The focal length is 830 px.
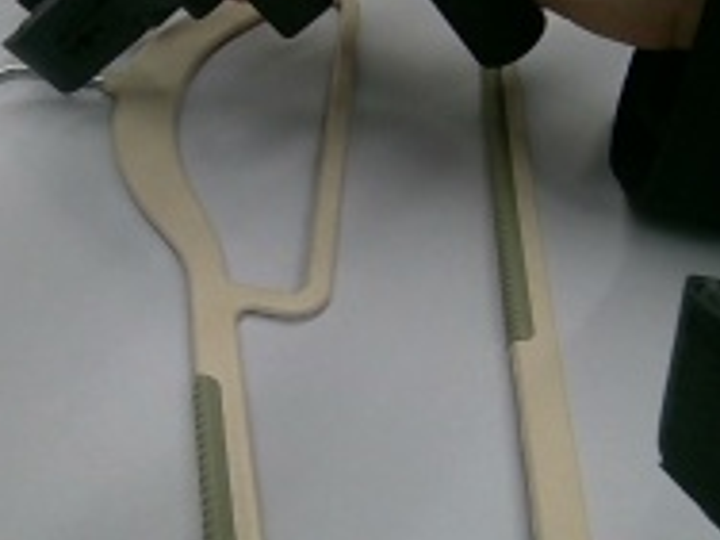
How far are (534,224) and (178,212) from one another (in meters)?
0.100

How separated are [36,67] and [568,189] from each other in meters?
0.161

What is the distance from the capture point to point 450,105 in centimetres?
27.7

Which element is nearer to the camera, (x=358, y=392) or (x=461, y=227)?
(x=358, y=392)

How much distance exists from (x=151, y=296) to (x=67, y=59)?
79 millimetres

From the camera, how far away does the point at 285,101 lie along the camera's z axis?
26.2cm

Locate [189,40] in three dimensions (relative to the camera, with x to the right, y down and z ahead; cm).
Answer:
(-5.7, -7.6, 27.0)

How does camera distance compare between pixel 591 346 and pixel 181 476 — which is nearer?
pixel 181 476

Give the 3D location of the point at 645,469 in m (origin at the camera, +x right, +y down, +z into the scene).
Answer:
(0.063, 0.045, 0.199)

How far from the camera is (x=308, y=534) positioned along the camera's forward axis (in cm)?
17.0

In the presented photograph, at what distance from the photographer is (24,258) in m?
0.200

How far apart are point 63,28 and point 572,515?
178 mm

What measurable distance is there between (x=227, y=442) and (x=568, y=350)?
91mm

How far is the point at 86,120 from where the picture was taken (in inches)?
9.35

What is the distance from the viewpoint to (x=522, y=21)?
9.44 inches

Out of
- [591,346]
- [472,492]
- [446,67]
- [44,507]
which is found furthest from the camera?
[446,67]

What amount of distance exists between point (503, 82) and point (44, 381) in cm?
18.2

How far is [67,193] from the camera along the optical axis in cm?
21.7

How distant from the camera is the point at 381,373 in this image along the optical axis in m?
0.201

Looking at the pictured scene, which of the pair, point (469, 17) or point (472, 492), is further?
point (469, 17)

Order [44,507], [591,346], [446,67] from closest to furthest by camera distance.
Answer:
[44,507], [591,346], [446,67]

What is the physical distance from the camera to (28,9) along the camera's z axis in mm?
243

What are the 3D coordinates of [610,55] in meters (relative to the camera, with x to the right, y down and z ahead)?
(0.088, -0.077, 0.315)
